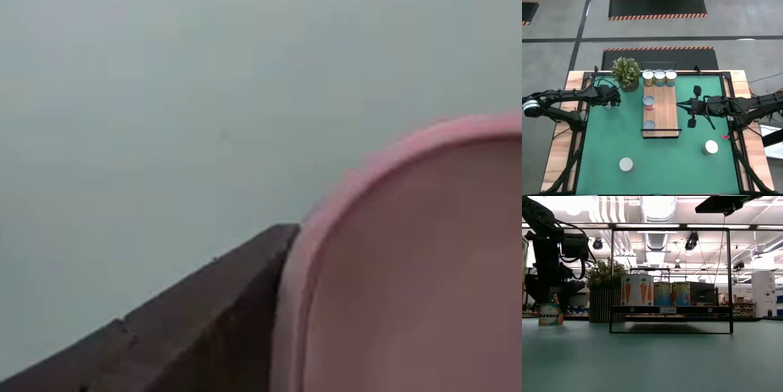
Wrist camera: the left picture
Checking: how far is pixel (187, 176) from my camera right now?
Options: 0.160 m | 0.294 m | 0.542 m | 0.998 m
0.160 m
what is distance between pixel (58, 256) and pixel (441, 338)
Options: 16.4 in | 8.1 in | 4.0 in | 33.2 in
4.0 in
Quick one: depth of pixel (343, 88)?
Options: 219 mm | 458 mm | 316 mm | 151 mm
151 mm
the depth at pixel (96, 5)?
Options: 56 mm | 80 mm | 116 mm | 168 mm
168 mm
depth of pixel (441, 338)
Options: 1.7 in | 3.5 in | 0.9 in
3.5 in
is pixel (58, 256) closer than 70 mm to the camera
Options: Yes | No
No
